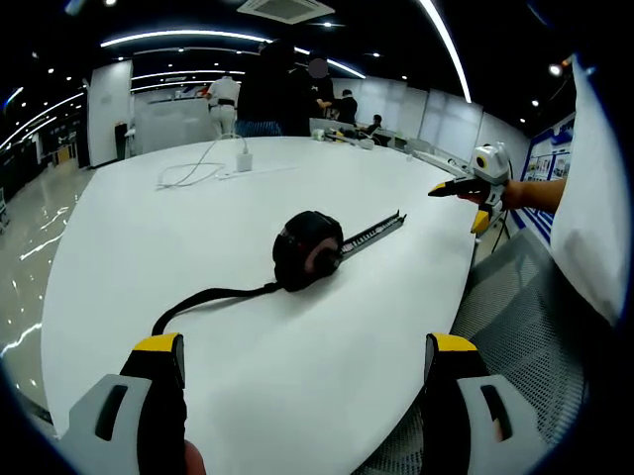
The photo places point column 414, row 171 at a depth of one hundred five centimetres.
Of the pair point column 210, row 356 and point column 392, row 127, the one farther out is point column 392, row 127.
The depth of point column 406, row 336 is twenty-one centimetres.
In this image, the depth of point column 212, row 105 is roughly two hundred thirteen centimetres.
The estimated depth of point column 360, row 215 from the camera is forty-four centimetres.
The camera is separated from point column 176, row 144 by eighty-six centimetres.
